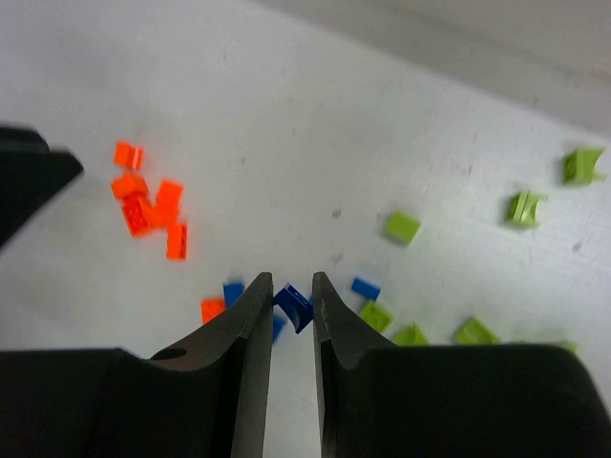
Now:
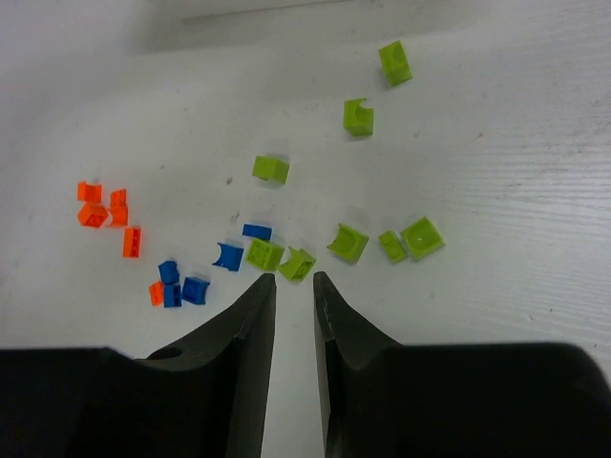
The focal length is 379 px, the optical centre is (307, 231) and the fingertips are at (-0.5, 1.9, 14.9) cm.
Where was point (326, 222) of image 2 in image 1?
[449, 305]
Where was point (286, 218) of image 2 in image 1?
[402, 284]
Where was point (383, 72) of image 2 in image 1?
[560, 167]
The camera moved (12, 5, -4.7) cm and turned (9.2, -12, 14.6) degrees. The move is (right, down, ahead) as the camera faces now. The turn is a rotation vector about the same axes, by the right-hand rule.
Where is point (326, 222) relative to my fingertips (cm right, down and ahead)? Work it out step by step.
Match in image 1: (449, 305)
Lens distortion: small
Corrected for the turn = (449, 305) rotated by (-9.2, 12, -14.6) degrees = (582, 327)
Parallax in x = 582 - 326 = 256 px
Pixels from centre = 582 - 307 = 275 px
Depth = (focal length * move right - pixels from centre * move ahead) / parallax = (379 * 12 - 275 * (-4.7)) / 256 = (4548 - (-1292.5)) / 256 = 5840.5 / 256 = 22.8 cm
Right of the camera = (x - centre x) * depth / focal length = (326 - 307) * 22.8 / 379 = 1.1 cm
Down from the camera = (y - centre y) * depth / focal length = (222 - 231) * 22.8 / 379 = -0.5 cm
From the fingertips = (right, down, depth) - fingertips = (1.1, -0.5, 22.8) - (-0.5, 1.9, 14.9) = (1.6, -2.4, 7.9) cm
Between the fingers? no
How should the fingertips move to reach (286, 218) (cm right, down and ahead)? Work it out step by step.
Match in image 1: (402, 284)
Lens distortion: small
Corrected for the turn = (402, 284) rotated by (-9.2, 12, -14.6) degrees = (517, 315)
Parallax in x = 517 - 286 = 231 px
Pixels from centre = 517 - 307 = 210 px
Depth = (focal length * move right - pixels from centre * move ahead) / parallax = (379 * 12 - 210 * (-4.7)) / 231 = (4548 - (-987)) / 231 = 5535 / 231 = 24.0 cm
Right of the camera = (x - centre x) * depth / focal length = (286 - 307) * 24.0 / 379 = -1.3 cm
Down from the camera = (y - centre y) * depth / focal length = (218 - 231) * 24.0 / 379 = -0.8 cm
From the fingertips = (right, down, depth) - fingertips = (-1.3, -0.8, 24.0) - (-0.5, 1.9, 14.9) = (-0.8, -2.7, 9.1) cm
Between the fingers? no
